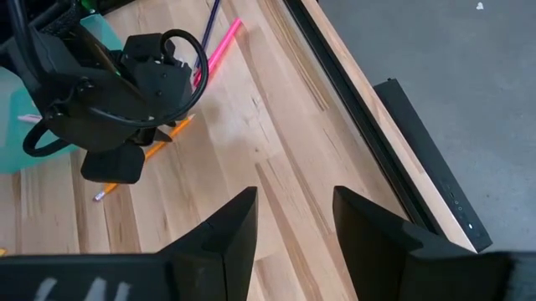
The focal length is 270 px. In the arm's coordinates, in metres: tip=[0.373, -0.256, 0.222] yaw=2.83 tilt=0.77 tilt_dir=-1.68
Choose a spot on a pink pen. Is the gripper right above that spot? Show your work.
Pink pen: at (219, 46)
Going straight down, the gripper lands at: (318, 238)
Error right in the image ~ -0.136 m
Error up in the image ~ 0.293 m
Image right, in the arm's axes = (cos(yaw), sin(yaw)) = (cos(2.83), sin(2.83)) = (-0.952, 0.307)
Image up, in the arm's axes = (-sin(yaw), cos(yaw)) = (-0.307, -0.952)
Move = error right * image right + error up * image up = -0.136 * (-0.952, 0.307) + 0.293 * (-0.307, -0.952) = (0.040, -0.321) m
Target = tip + move = (0.373, -0.256) + (0.040, -0.321) = (0.413, -0.577) m
Length of the move = sqrt(0.040**2 + (-0.321)**2) = 0.323 m
Lined up (within 0.02 m)? 0.323 >= 0.02, so no
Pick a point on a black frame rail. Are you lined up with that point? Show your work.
Black frame rail: at (352, 108)
Going straight down, the gripper lands at: (318, 238)
Error right in the image ~ 0.054 m
Error up in the image ~ 0.165 m
Image right, in the arm's axes = (cos(yaw), sin(yaw)) = (cos(2.83), sin(2.83)) = (-0.952, 0.307)
Image up, in the arm's axes = (-sin(yaw), cos(yaw)) = (-0.307, -0.952)
Move = error right * image right + error up * image up = 0.054 * (-0.952, 0.307) + 0.165 * (-0.307, -0.952) = (-0.102, -0.141) m
Target = tip + move = (0.373, -0.256) + (-0.102, -0.141) = (0.271, -0.397) m
Length of the move = sqrt((-0.102)**2 + (-0.141)**2) = 0.174 m
Lined up (within 0.02 m)? 0.174 >= 0.02, so no
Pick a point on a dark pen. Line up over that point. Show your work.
Dark pen: at (208, 31)
Going straight down, the gripper lands at: (318, 238)
Error right in the image ~ -0.161 m
Error up in the image ~ 0.331 m
Image right, in the arm's axes = (cos(yaw), sin(yaw)) = (cos(2.83), sin(2.83)) = (-0.952, 0.307)
Image up, in the arm's axes = (-sin(yaw), cos(yaw)) = (-0.307, -0.952)
Move = error right * image right + error up * image up = -0.161 * (-0.952, 0.307) + 0.331 * (-0.307, -0.952) = (0.052, -0.365) m
Target = tip + move = (0.373, -0.256) + (0.052, -0.365) = (0.425, -0.621) m
Length of the move = sqrt(0.052**2 + (-0.365)**2) = 0.369 m
Already lined up (within 0.02 m)? 0.369 >= 0.02, so no
